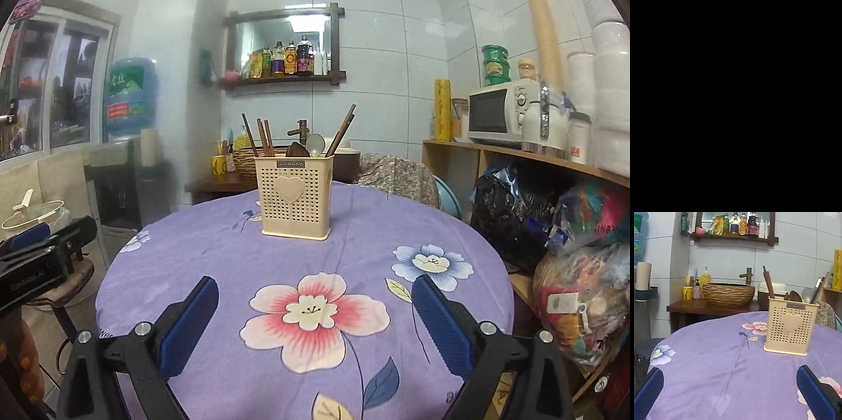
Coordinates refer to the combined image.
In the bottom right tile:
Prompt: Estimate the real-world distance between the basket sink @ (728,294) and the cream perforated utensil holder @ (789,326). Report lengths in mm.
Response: approx. 640 mm

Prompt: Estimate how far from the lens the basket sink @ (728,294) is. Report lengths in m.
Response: approx. 1.016 m

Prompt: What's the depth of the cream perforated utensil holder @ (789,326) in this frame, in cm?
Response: approx. 42.6 cm

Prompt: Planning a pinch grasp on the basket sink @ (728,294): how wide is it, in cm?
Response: approx. 14.2 cm

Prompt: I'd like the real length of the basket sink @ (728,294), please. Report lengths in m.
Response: approx. 0.340 m

